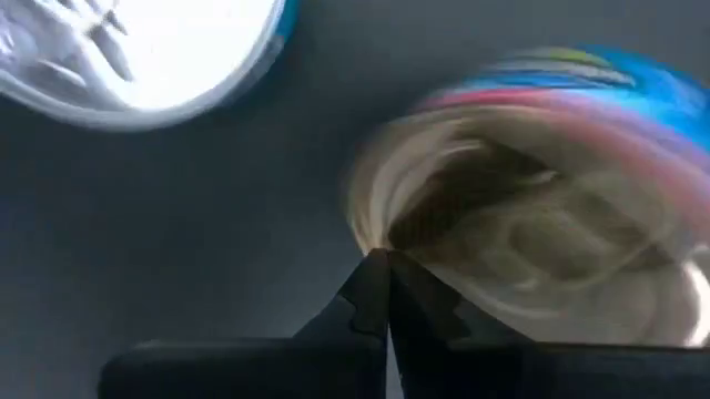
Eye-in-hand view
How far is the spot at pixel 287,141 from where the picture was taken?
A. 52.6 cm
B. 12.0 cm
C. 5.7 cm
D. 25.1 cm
B
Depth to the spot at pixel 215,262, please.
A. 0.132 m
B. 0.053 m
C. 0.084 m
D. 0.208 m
A
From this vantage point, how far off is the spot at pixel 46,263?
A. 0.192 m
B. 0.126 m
B
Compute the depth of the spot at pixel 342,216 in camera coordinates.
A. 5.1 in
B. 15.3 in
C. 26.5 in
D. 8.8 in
A
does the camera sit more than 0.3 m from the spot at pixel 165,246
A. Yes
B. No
B
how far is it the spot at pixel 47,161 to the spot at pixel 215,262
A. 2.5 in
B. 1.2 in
A
